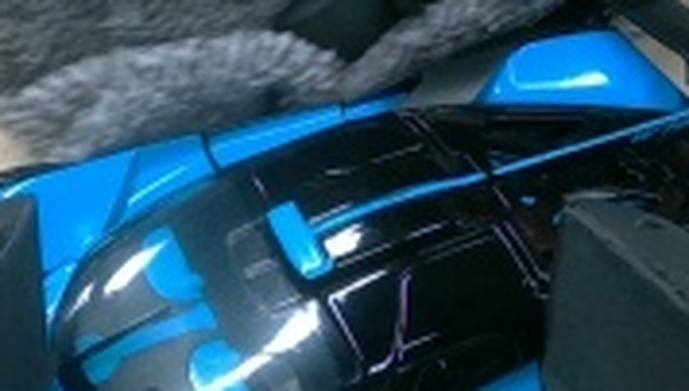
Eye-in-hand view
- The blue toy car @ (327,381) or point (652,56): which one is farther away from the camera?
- Point (652,56)
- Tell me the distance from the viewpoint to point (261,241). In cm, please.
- Approx. 11.0 centimeters
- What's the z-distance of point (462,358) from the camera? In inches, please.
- Approx. 4.2 inches
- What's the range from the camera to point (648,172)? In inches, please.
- Approx. 5.0 inches
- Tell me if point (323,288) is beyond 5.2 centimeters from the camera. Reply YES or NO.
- YES
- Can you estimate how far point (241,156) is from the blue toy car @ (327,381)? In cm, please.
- Approx. 3.8 centimeters
